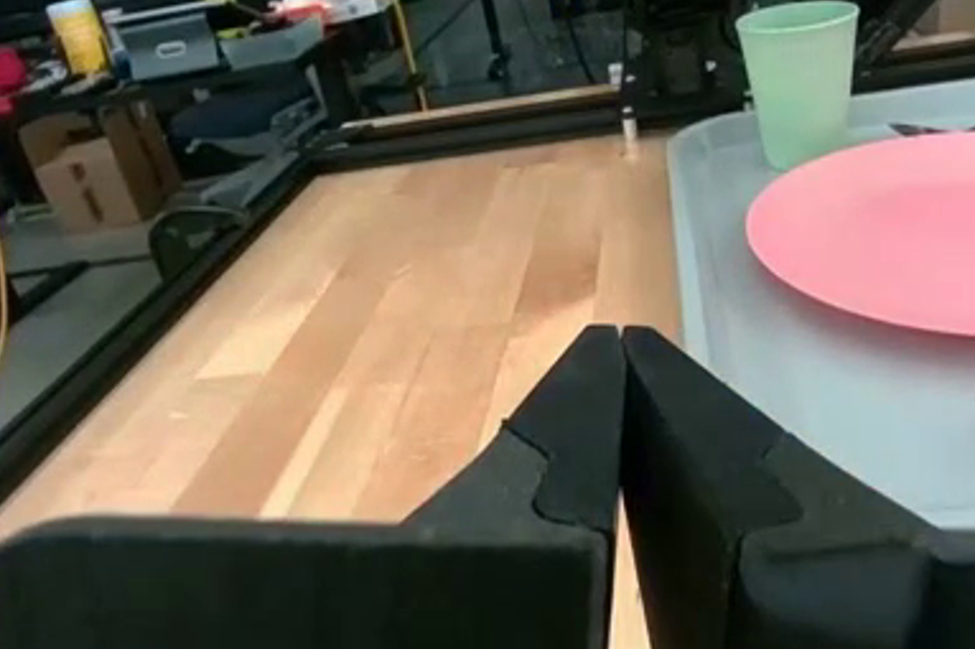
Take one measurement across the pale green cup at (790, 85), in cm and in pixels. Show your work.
Physical size ≈ 6.7 cm
Opposite edges: (751, 94), (850, 72)
Size in the image = √((850 - 751)² + (94 - 72)²) = 101 px
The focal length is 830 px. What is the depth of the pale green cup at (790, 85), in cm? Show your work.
Distance = focal length · physical size / size in the image = 830 · 6.7 / 101 = 55.1 cm
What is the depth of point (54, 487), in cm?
41.0
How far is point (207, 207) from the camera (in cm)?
65.9
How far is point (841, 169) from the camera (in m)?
0.54
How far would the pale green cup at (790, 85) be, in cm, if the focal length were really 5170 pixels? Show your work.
Distance = focal length · physical size / size in the image = 5170 · 6.7 / 101 = 343.0 cm
